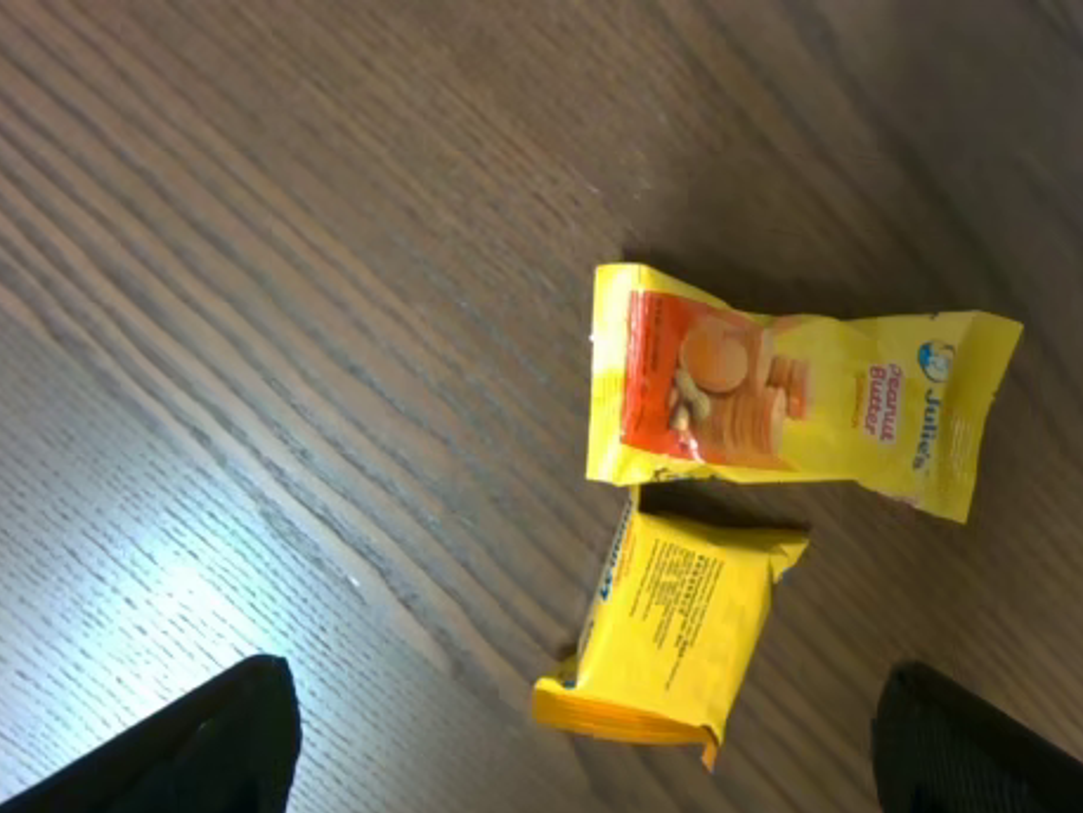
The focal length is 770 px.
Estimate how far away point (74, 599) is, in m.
0.236
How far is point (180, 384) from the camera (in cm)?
23.3
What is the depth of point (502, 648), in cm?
24.9
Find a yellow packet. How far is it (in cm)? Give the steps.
Pixel: (741, 398)
Opposite edges: (595, 370), (985, 413)
Size in pixels = sqrt((985 - 595)**2 + (413 - 370)**2) = 392 px
True size ~ 11.8 cm
Distance = focal length * true size / size in pixels = 770 * 11.8 / 392 = 23.2 cm
